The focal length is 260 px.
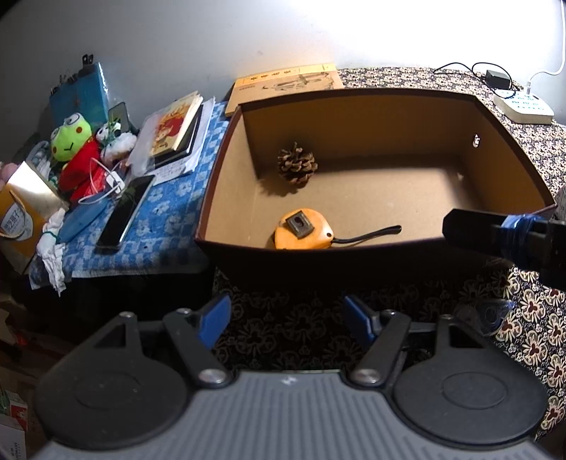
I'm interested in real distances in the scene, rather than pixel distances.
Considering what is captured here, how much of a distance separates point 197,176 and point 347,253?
1.120 ft

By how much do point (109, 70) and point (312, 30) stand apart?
21.69 inches

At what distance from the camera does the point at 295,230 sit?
0.281 meters

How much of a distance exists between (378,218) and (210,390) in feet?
0.909

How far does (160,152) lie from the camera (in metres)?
0.465

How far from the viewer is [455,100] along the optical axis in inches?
9.99

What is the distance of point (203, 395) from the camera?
5.2cm

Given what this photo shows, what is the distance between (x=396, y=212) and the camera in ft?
0.975

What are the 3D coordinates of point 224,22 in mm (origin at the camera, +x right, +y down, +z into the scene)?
(-156, -499, 453)

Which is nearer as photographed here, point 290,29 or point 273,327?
point 273,327

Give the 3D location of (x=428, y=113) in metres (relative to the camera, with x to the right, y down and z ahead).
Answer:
(0.172, -0.154, 0.273)

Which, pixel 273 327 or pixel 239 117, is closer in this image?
pixel 273 327

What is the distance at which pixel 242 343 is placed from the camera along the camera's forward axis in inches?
9.63

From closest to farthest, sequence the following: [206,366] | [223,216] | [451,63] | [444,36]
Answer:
[206,366] → [223,216] → [444,36] → [451,63]

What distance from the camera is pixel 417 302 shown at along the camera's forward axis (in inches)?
9.31

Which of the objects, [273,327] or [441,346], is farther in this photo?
[273,327]

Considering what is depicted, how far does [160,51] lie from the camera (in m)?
0.485

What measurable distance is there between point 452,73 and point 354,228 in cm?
57.4

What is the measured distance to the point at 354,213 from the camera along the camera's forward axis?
1.004 ft

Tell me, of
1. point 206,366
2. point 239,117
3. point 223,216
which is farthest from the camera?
point 239,117

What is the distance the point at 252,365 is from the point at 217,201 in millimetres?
159

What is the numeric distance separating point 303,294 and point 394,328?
183 millimetres

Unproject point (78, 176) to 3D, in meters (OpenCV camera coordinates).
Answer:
(-0.493, -0.136, 0.452)
